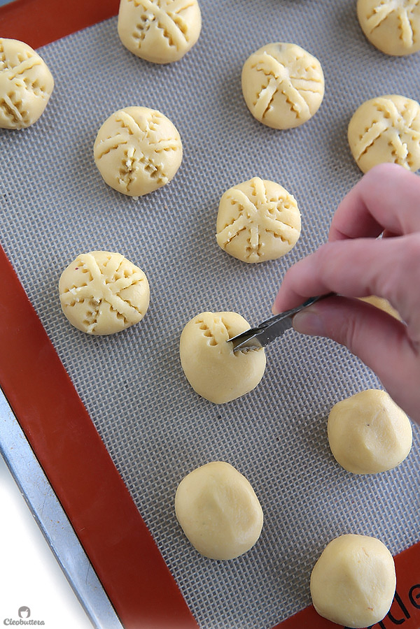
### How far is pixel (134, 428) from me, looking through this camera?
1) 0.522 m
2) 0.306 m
2

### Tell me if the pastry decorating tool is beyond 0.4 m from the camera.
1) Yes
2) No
2

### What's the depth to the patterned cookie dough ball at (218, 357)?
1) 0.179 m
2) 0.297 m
2

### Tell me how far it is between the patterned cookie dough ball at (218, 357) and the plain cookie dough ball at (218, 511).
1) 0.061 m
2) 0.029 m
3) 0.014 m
1

